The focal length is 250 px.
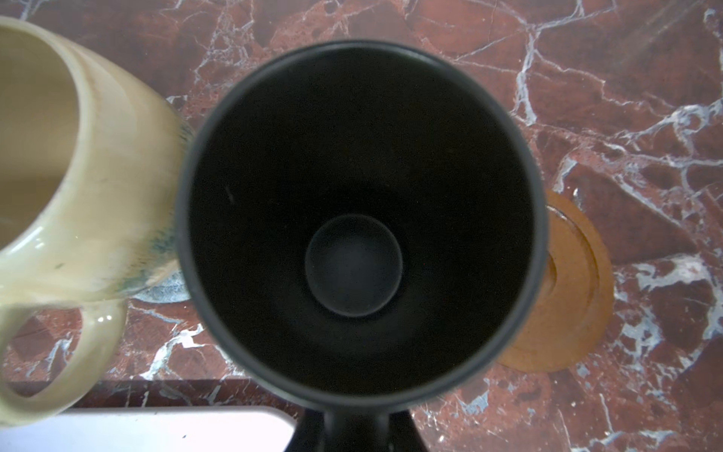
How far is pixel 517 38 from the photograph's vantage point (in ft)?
0.670

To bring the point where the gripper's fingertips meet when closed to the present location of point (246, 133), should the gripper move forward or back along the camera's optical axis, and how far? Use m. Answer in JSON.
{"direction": "back", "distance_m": 0.018}

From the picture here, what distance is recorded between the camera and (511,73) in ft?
0.651

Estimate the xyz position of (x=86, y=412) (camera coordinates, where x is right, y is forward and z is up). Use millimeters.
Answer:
(-148, 142, -97)

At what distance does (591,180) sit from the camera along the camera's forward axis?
0.602 ft

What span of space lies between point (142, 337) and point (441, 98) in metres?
0.203

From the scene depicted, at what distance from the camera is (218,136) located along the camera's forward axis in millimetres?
68

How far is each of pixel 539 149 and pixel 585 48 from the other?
3.78 inches

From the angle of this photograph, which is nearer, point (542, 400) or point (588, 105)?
point (542, 400)

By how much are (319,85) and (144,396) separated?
191mm

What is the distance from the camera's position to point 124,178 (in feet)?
0.282

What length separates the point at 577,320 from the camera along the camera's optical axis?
0.155 m

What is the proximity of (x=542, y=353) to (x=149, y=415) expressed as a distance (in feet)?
0.758

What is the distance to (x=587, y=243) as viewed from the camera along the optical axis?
0.541 ft

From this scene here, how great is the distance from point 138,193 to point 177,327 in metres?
0.104

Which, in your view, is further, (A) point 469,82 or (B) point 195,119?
(B) point 195,119

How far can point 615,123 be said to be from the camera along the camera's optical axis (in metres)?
0.192

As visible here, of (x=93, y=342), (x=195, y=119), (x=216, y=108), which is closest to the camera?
(x=216, y=108)

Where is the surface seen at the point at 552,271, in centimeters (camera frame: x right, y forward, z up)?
(12.9, 16.3, -2.6)

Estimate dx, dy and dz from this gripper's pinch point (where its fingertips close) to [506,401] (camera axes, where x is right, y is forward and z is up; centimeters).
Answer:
(9.6, 6.1, -4.9)

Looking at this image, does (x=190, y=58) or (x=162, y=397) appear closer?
(x=162, y=397)

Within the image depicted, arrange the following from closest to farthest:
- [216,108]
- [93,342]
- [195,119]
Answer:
1. [216,108]
2. [93,342]
3. [195,119]

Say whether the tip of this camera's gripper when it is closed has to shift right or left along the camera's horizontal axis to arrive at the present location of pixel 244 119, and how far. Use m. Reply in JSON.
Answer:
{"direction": "left", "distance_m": 0.030}

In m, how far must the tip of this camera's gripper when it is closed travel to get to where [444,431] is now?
0.102

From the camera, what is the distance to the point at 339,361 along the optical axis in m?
0.085

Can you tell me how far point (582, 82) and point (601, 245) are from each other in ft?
0.402

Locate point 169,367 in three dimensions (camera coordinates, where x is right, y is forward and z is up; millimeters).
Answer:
(-111, 155, -80)
